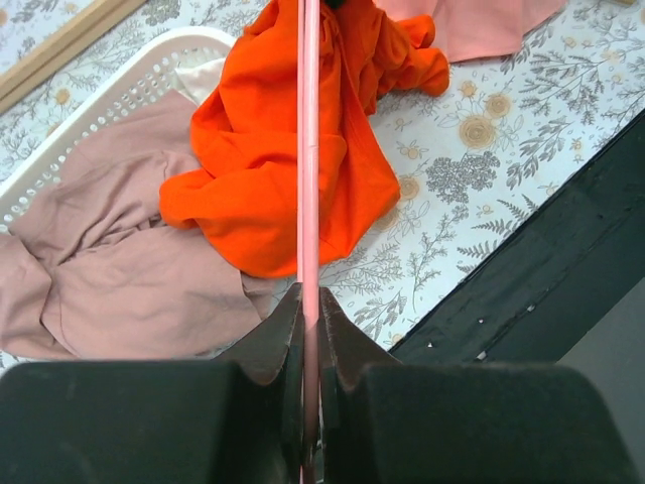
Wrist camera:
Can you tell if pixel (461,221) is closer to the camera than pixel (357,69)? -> no
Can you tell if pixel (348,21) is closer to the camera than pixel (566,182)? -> yes
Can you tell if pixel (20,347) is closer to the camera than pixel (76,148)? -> yes
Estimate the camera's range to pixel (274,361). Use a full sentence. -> The z-distance from the camera to pixel (274,361) is 8 centimetres.
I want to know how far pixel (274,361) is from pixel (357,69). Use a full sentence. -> Pixel (274,361) and pixel (357,69) are 35 centimetres apart.
